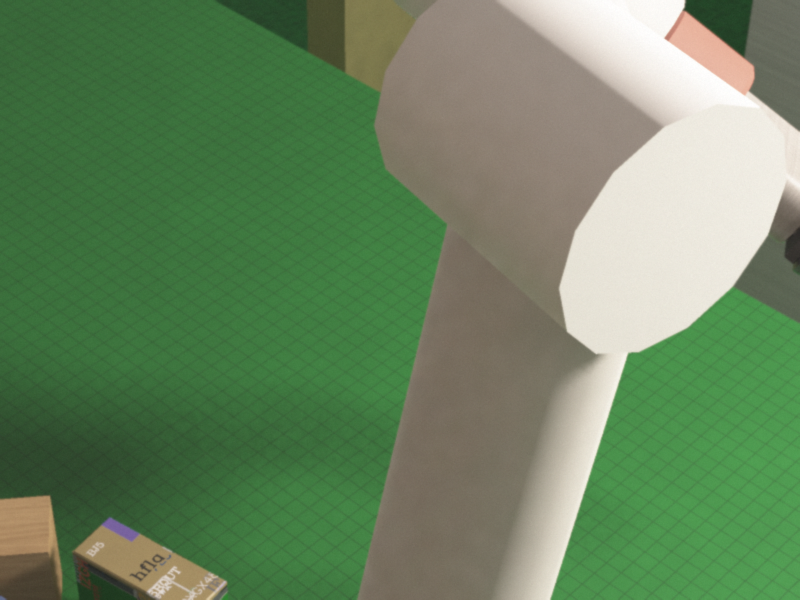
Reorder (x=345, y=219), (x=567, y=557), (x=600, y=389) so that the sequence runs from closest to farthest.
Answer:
(x=600, y=389) < (x=567, y=557) < (x=345, y=219)

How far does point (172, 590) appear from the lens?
98.5cm

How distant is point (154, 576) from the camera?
3.255 ft

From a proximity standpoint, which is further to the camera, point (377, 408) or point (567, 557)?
point (377, 408)

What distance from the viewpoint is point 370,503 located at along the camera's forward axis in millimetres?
1126

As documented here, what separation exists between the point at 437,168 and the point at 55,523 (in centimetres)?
52.8

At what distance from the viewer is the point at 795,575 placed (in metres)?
1.088

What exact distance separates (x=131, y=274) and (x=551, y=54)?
2.244 feet

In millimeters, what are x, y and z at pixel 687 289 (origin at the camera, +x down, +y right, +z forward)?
(-4, 98, 663)

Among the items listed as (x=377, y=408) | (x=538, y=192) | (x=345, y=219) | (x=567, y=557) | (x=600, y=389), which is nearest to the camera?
(x=538, y=192)

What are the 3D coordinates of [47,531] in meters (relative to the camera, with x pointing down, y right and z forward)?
(0.122, -0.186, 1.021)

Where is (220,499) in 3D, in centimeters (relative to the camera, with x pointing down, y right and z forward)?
(11.6, -10.4, 112.7)

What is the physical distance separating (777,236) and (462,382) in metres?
0.273

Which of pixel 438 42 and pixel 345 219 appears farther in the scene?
pixel 345 219

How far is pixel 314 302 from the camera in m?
1.259

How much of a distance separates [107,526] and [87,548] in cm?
1.8

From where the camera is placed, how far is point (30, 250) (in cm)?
129.5

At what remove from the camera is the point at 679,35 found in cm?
90.0

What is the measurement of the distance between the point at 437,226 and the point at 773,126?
68.9 cm

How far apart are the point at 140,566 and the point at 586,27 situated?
1.517 ft

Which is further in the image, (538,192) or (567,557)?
(567,557)

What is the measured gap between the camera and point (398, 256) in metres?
1.295

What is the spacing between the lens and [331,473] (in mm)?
1144
